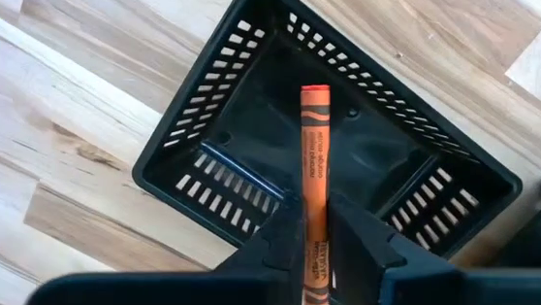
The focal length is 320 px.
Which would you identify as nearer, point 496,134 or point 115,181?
point 496,134

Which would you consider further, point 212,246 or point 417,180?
point 212,246

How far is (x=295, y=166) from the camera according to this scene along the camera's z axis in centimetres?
20.1

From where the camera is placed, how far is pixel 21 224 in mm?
245

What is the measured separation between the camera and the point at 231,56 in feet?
0.467

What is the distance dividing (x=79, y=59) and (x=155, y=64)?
4.7 centimetres

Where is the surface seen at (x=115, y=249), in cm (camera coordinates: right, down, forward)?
(-11.6, 7.3, 24.4)

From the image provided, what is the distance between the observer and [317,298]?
3.93 inches

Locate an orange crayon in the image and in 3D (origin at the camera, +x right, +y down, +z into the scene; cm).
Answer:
[315, 152], at (1.3, 0.0, 9.1)

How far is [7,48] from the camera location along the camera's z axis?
20.0 centimetres

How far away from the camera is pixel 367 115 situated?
0.186 meters

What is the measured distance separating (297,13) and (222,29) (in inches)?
1.09

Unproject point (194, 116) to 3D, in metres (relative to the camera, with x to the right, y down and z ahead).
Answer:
(-0.036, -0.017, 0.153)

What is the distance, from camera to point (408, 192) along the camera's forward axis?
198 mm

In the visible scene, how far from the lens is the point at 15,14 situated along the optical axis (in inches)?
7.59

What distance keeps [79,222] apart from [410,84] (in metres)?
0.248

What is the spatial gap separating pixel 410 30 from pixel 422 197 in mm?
99

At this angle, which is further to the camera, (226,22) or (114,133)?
(114,133)
